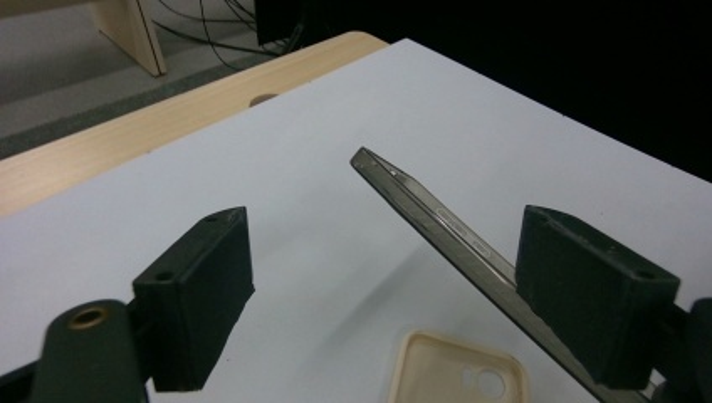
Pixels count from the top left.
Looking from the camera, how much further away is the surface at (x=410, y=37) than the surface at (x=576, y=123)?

71.4 cm

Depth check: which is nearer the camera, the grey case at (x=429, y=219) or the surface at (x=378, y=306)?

The grey case at (x=429, y=219)

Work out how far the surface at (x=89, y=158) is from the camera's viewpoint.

35.0 cm

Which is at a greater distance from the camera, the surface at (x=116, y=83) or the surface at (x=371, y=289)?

The surface at (x=116, y=83)

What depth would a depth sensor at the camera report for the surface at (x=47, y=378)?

4.8 cm

